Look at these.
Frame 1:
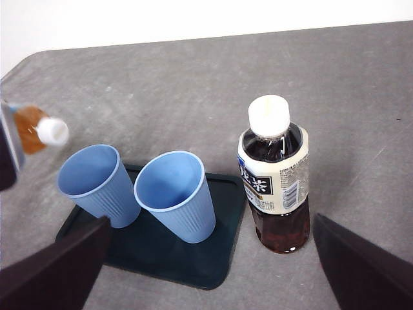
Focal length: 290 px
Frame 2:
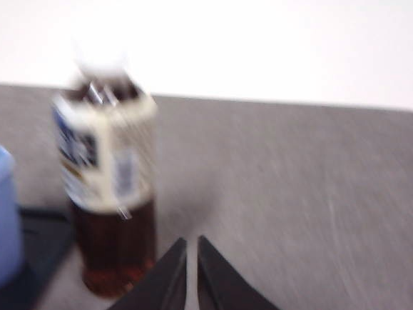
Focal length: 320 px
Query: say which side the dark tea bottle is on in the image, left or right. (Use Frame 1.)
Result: right
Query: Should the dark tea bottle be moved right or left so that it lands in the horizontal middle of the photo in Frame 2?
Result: right
